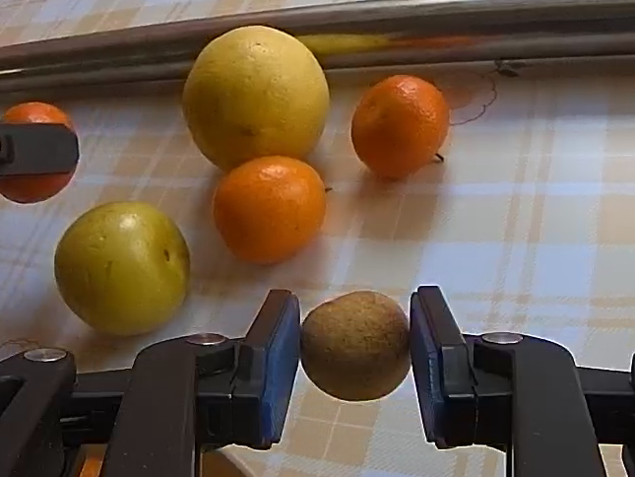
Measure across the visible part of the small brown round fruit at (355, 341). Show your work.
Actual size ≈ 2.1 cm
Edge pixels: (355, 291), (355, 400)
Size in the image = 400 - 291 = 109 px
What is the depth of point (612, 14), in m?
0.255
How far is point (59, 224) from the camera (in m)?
0.310
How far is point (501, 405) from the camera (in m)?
0.092
